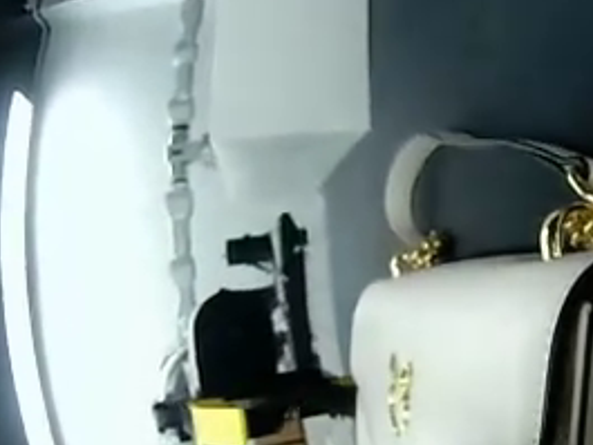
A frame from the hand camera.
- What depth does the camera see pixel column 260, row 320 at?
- 38.9 centimetres
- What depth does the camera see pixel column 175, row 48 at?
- 215.0 centimetres
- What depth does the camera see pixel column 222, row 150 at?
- 45.8 centimetres
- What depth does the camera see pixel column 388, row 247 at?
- 38.0 centimetres
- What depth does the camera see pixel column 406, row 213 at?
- 31.7 centimetres
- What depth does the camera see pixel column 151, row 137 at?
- 243.6 centimetres
